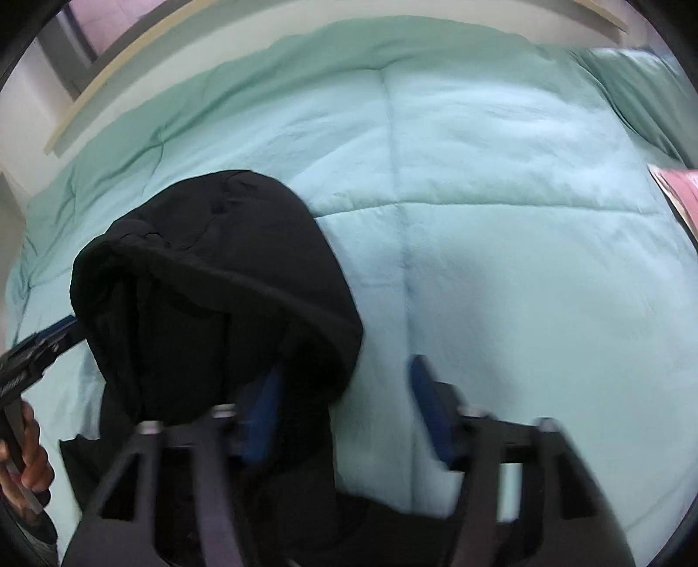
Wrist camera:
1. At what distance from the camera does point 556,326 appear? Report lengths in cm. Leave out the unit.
14
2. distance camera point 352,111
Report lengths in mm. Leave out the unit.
251
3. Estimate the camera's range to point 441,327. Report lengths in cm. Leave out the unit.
16
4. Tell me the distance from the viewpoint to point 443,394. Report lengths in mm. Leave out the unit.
84
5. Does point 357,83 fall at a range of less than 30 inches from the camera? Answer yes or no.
yes
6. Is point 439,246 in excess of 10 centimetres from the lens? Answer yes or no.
yes
